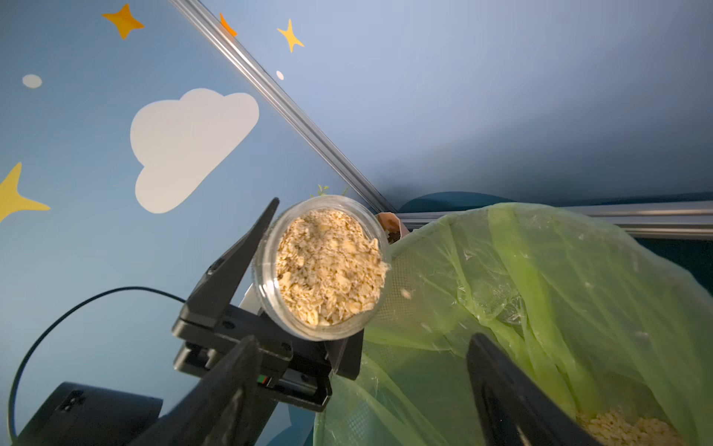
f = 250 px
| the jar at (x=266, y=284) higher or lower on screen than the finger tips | higher |
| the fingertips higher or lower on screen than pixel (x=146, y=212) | lower |
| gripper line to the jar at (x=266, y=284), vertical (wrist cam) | 0.3 cm up |
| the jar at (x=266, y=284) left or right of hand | left |
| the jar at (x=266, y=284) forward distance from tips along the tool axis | 3.1 cm |
